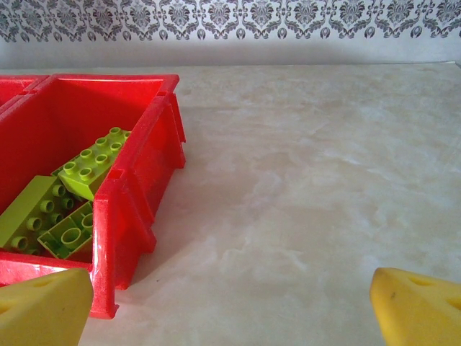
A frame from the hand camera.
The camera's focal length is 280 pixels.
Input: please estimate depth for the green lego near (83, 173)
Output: ~20 cm.
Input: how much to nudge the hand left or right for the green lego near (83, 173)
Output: Left: 11 cm.
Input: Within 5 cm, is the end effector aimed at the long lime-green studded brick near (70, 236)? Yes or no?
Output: No.
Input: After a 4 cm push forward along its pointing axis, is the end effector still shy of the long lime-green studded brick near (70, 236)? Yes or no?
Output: Yes.
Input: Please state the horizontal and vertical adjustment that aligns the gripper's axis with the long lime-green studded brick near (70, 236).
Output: Left: 11 cm, down: 5 cm.
